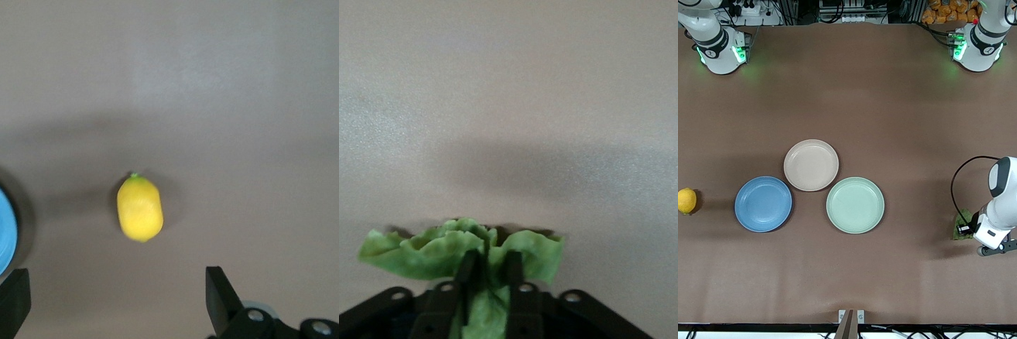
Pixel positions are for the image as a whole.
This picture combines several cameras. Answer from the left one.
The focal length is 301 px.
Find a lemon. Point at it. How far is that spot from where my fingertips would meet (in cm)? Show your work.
Where the fingertips would meet: pixel (118, 271), depth ≈ 16.4 cm
Lemon: pixel (139, 209), depth ≈ 37.9 cm
Forward = object depth - fingertip depth = 37.9 - 16.4 = 21.5 cm
Right of the fingertips ≈ 1.3 cm
Down from the fingertips ≈ 0.0 cm
Total distance = √(forward² + right² + down²) = √(21.5² + 1.3² + 0.0²) = 21.5 cm
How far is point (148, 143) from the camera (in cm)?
42.2
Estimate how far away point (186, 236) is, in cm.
44.8
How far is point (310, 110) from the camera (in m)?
0.41
